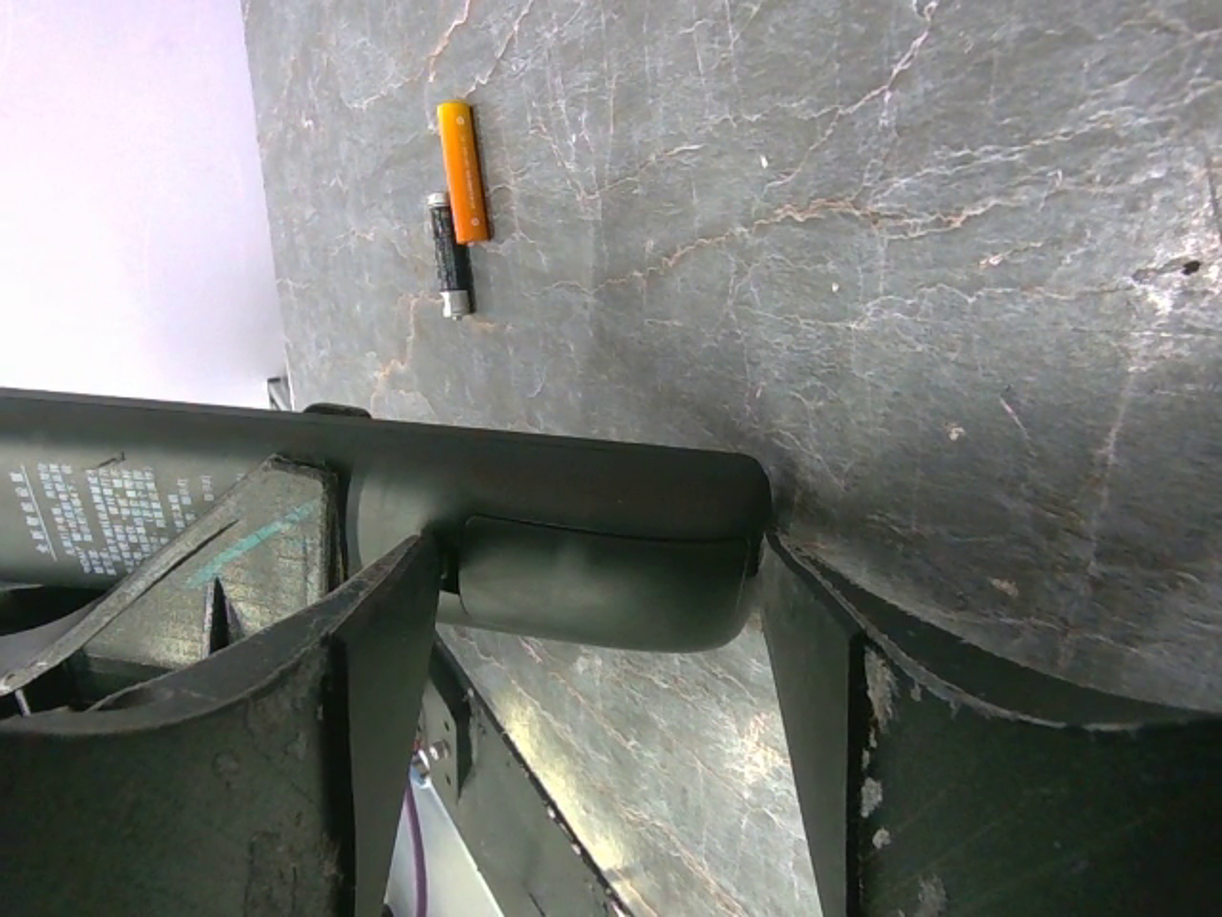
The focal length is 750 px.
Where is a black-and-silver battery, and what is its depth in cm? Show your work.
Position in the image: (451, 256)
Opposite edges: (442, 194), (460, 317)
Size in pixels = √((460 − 442)² + (317 − 194)²) = 124 px
Real size ≈ 4.1 cm
Distance = focal length × real size ÷ size in pixels = 750 × 4.1 ÷ 124 = 24.8 cm
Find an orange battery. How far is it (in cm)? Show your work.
Position in the image: (455, 125)
Opposite edges: (451, 100), (473, 241)
Size in pixels = √((473 − 451)² + (241 − 100)²) = 143 px
Real size ≈ 4.3 cm
Distance = focal length × real size ÷ size in pixels = 750 × 4.3 ÷ 143 = 22.6 cm
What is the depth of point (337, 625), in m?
0.097
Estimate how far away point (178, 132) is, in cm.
51.0
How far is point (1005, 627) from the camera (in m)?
0.121
